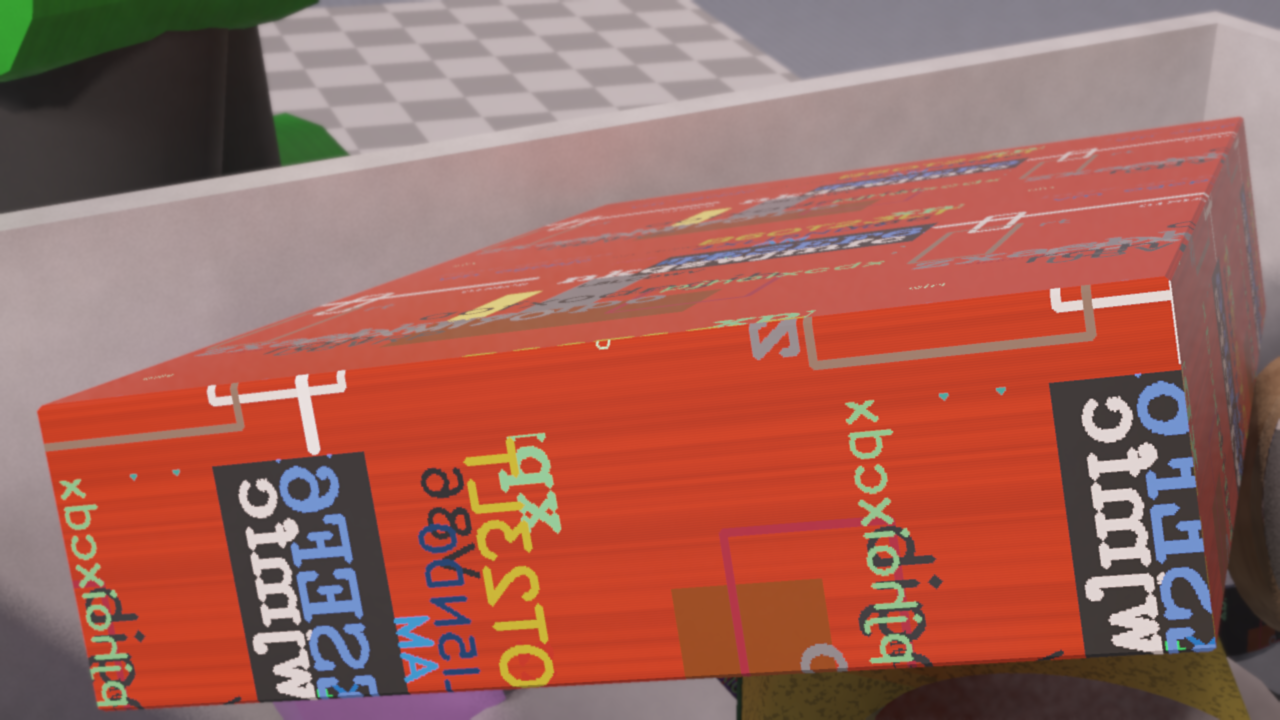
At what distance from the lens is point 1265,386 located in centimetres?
49.0

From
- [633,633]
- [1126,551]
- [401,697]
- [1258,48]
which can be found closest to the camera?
[1126,551]

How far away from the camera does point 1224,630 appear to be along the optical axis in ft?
2.180

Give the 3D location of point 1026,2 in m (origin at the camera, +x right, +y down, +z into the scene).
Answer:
(0.903, -0.835, 4.753)

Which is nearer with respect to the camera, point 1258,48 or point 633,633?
point 633,633

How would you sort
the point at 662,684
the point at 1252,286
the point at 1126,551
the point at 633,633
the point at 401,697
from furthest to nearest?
1. the point at 662,684
2. the point at 401,697
3. the point at 1252,286
4. the point at 633,633
5. the point at 1126,551

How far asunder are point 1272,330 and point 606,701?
327 millimetres

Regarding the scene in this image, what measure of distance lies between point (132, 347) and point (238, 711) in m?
0.134

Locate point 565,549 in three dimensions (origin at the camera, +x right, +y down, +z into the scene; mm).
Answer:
(-12, 31, 333)

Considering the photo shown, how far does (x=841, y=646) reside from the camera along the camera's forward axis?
1.052 ft

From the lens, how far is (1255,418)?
485 mm

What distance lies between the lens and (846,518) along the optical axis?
31.6cm

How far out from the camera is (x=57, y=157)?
24.24 inches

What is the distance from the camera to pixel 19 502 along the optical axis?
1.892 feet

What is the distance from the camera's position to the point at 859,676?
1.387 ft

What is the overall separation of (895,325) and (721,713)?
1.073 ft

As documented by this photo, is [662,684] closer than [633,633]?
No

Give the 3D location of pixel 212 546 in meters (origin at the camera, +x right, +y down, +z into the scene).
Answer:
(-0.074, 0.032, 0.354)

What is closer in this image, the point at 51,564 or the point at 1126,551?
the point at 1126,551

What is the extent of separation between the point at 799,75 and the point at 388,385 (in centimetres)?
388.0

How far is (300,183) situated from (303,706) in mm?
149

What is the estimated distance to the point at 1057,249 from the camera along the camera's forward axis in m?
0.346

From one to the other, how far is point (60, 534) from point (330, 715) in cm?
9.5
